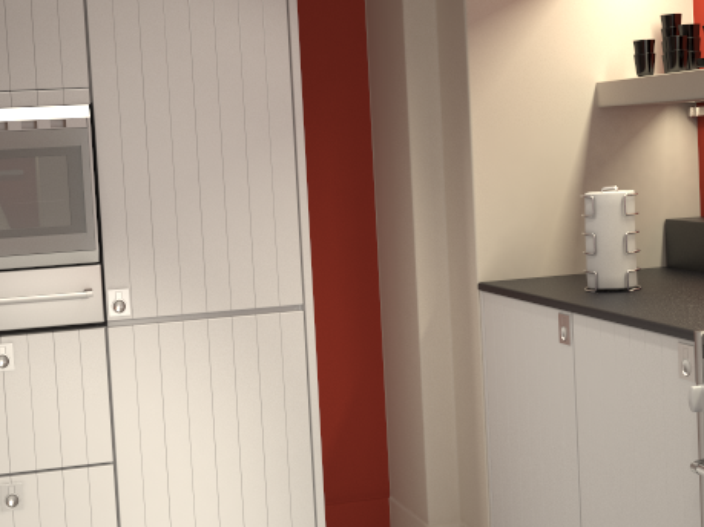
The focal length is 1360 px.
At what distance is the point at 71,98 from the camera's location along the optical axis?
403 cm

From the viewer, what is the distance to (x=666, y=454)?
3.38 meters

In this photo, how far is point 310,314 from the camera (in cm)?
429

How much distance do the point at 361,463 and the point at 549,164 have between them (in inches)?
55.0

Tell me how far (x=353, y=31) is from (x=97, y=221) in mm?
1341

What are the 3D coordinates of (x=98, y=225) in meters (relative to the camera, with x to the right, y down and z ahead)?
(-0.78, -0.12, 4.20)

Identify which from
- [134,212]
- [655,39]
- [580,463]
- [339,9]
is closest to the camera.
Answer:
[580,463]

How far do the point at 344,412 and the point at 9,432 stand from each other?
4.78ft

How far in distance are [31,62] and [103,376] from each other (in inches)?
38.0

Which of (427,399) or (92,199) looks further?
(427,399)

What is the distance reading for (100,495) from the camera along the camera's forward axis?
13.6ft

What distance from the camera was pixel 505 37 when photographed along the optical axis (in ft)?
14.6

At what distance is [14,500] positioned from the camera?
407 cm

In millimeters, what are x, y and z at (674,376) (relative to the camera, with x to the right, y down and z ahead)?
(777, 271, 3307)

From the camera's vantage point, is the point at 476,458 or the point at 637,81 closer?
the point at 637,81

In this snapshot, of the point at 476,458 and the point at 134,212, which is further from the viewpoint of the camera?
the point at 476,458

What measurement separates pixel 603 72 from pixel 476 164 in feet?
1.79

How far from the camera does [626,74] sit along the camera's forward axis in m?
4.58

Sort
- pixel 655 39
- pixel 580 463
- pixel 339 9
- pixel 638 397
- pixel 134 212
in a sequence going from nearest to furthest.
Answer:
1. pixel 638 397
2. pixel 580 463
3. pixel 134 212
4. pixel 655 39
5. pixel 339 9

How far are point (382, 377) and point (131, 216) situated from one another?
143 centimetres

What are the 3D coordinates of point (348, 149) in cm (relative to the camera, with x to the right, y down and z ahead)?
(-1, -43, 505)

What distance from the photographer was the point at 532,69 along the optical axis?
4.48 meters

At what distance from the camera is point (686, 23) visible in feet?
15.2
